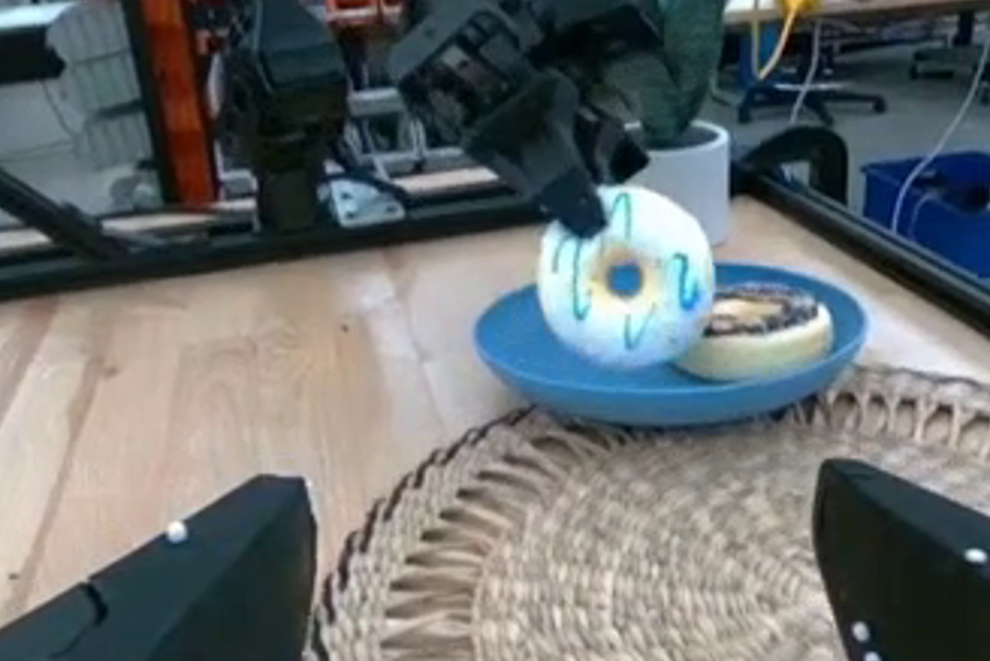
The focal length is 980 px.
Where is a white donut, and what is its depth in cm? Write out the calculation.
Position in the image: (623, 327)
Edge pixels: (626, 188), (626, 366)
Apparent size = 366 - 188 = 178 px
True size: about 8.1 cm
Distance from the camera = focal length * true size / apparent size = 980 * 8.1 / 178 = 44.6 cm
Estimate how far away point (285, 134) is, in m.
0.707
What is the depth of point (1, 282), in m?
0.712
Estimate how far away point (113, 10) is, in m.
2.621
